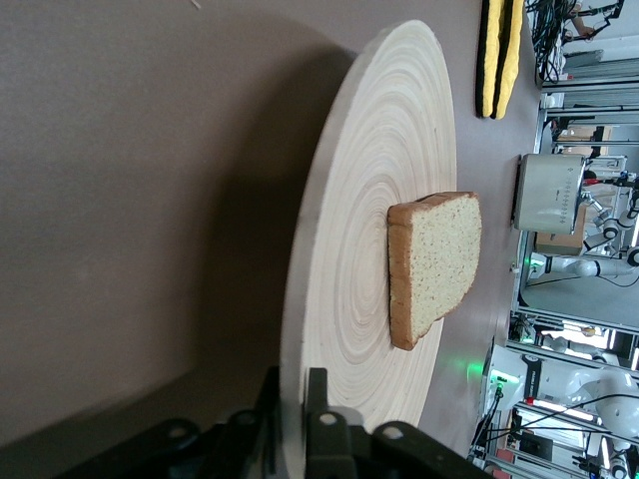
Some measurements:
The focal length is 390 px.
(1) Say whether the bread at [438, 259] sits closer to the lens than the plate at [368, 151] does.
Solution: No
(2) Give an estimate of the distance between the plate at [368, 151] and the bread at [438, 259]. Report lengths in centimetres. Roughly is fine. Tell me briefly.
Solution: The distance from the plate at [368, 151] to the bread at [438, 259] is 13 centimetres.
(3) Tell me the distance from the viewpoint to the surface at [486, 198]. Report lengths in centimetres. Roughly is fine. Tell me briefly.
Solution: The surface at [486, 198] sits 76 centimetres from the camera.
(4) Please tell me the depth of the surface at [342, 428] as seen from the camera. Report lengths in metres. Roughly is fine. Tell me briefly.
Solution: The camera sees the surface at [342, 428] at a depth of 0.11 metres.
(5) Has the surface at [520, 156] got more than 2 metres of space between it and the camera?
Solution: No
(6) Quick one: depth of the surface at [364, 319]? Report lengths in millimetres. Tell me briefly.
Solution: Looking through the camera, the surface at [364, 319] is about 263 millimetres away.
